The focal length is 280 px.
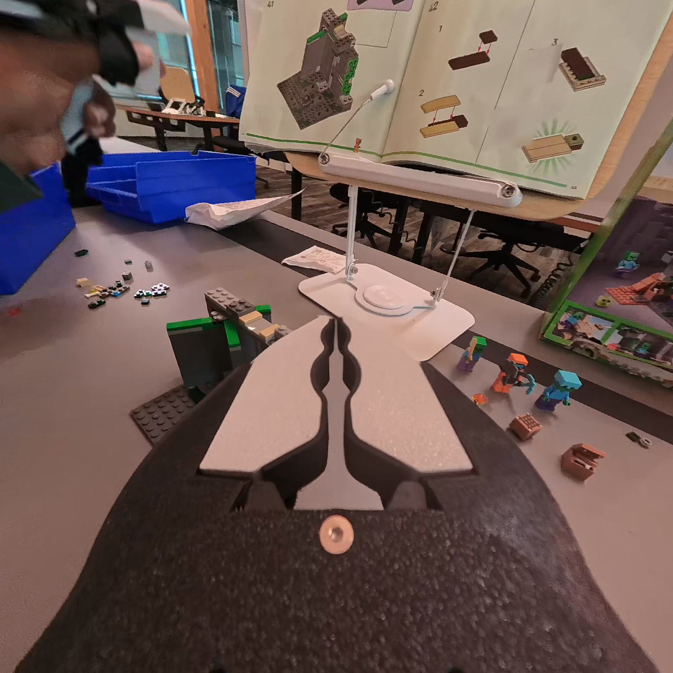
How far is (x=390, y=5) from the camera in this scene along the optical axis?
0.898ft

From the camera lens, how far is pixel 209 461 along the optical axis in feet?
0.21

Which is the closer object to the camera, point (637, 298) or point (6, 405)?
point (6, 405)

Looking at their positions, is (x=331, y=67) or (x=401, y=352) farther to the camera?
(x=331, y=67)

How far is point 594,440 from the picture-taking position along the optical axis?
10.13 inches

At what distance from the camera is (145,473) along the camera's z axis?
0.206 ft

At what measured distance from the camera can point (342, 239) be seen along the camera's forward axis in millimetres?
612

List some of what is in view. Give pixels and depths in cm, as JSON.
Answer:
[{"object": "crumpled paper bag", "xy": [240, 209], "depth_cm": 48.8}, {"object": "white stand", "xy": [400, 309], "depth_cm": 39.0}, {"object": "booklet", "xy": [437, 91], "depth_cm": 26.2}, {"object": "dark grey baseplate", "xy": [164, 411], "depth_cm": 23.4}]

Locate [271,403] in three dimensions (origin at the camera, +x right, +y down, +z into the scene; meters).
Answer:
(-0.019, 0.019, 0.080)

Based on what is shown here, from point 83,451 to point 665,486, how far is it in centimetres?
45.2

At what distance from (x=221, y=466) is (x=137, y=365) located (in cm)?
27.2

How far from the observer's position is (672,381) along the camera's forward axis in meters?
0.32

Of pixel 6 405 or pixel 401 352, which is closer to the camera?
pixel 401 352

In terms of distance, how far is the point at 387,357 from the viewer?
9.9cm

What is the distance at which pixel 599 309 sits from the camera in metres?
0.33

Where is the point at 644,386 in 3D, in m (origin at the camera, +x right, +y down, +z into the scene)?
(0.352, 0.058, 0.323)

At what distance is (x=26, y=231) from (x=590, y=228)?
164.2 centimetres

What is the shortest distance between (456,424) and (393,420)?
0.053 feet
